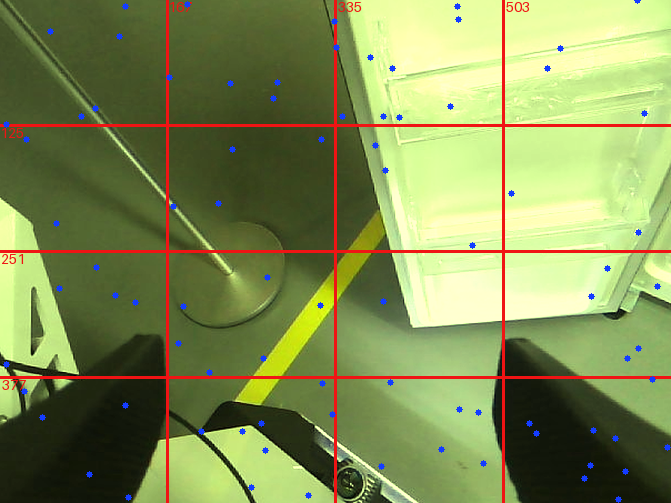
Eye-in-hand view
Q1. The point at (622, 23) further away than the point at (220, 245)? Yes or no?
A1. no

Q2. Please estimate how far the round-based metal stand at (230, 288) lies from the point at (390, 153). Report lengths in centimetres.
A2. 78.3 cm

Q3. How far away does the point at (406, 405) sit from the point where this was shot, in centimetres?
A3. 107.9 cm

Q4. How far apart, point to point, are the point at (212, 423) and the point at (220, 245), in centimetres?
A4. 51.4 cm

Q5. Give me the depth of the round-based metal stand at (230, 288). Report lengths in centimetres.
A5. 129.5 cm

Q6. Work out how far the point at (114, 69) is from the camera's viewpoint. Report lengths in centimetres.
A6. 195.6 cm

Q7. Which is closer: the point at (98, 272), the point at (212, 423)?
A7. the point at (212, 423)

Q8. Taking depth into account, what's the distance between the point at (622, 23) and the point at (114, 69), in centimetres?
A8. 184.9 cm

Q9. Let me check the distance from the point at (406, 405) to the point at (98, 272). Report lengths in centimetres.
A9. 88.9 cm

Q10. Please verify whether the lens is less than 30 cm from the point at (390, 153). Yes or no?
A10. no

